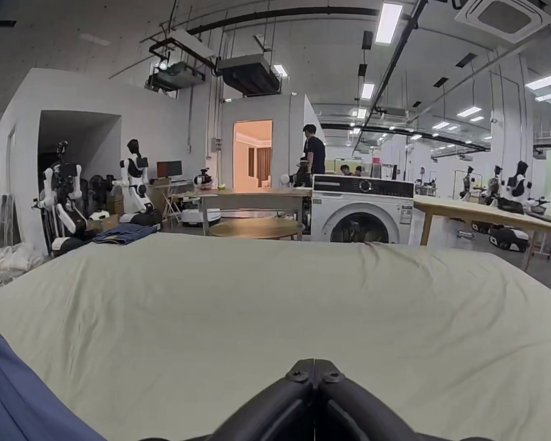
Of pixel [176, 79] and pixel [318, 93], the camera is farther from pixel [318, 93].
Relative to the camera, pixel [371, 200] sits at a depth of 4.0 feet.
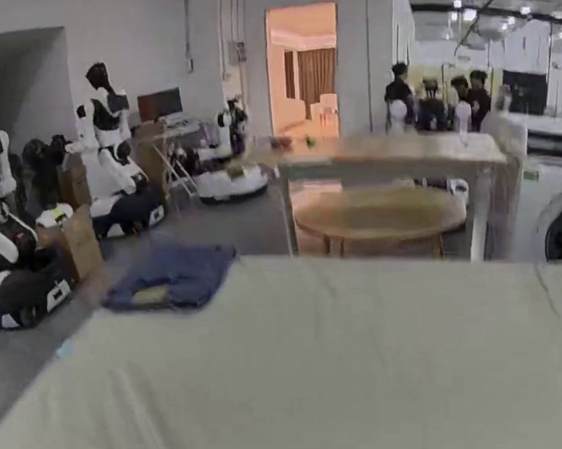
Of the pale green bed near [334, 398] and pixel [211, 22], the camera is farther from pixel [211, 22].
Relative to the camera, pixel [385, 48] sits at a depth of 17.9 feet.
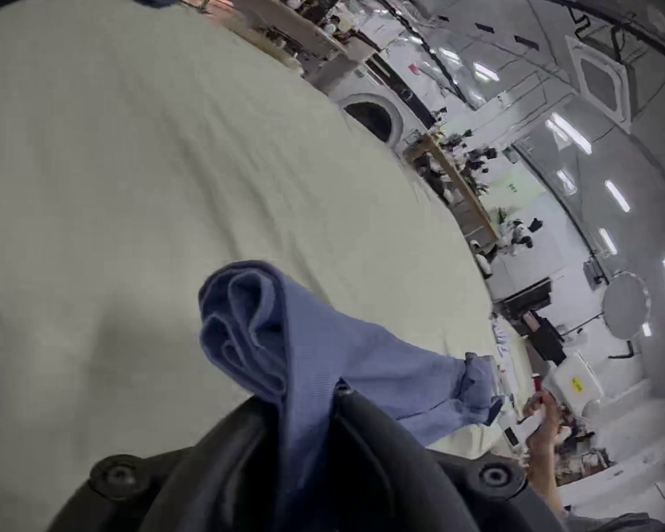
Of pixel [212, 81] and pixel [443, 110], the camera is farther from pixel [443, 110].
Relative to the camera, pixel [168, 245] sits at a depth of 0.5 feet.
